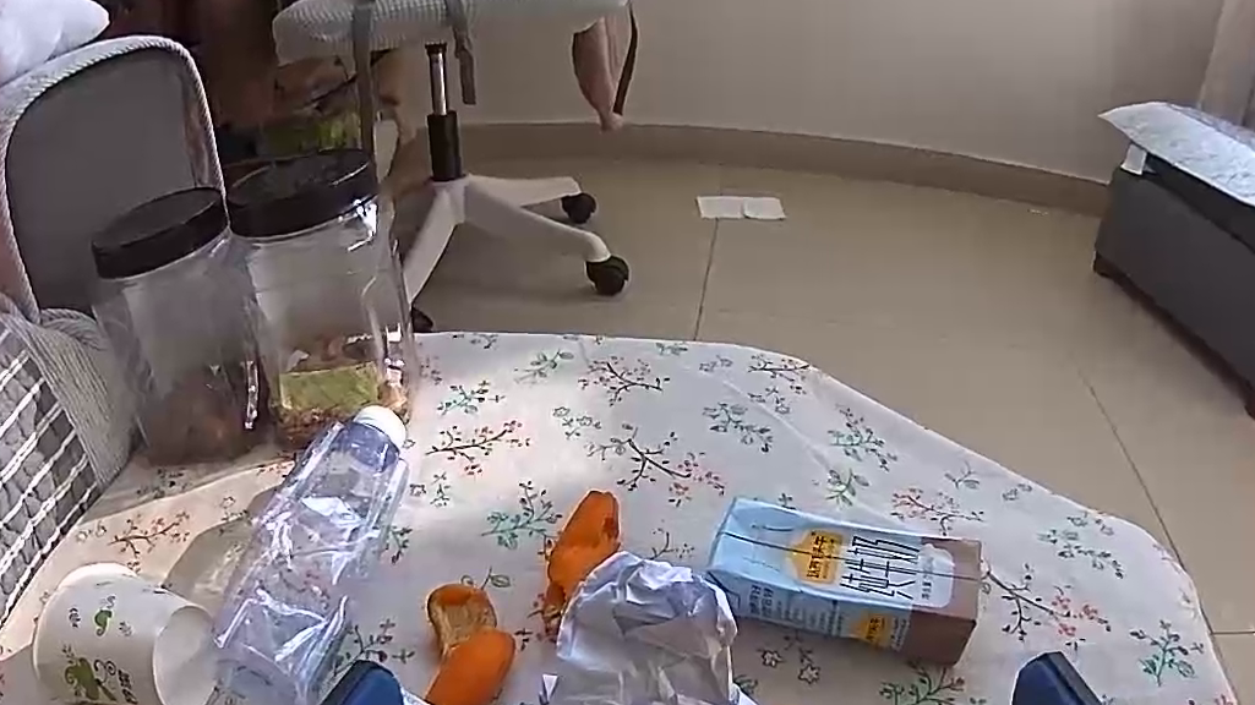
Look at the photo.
1. Does the paper cup sit sideways between the crushed plastic bottle near (309, 556) and the image's right edge?
No
2. Hooking the milk carton near (847, 586) and towing it leftward across the picture would take it which way, away from the centre or toward the centre?
Toward the centre
3. In a horizontally flipped copy of this photo, which side would the crushed plastic bottle near (309, 556) be on compared with the paper cup, right or left?
Left
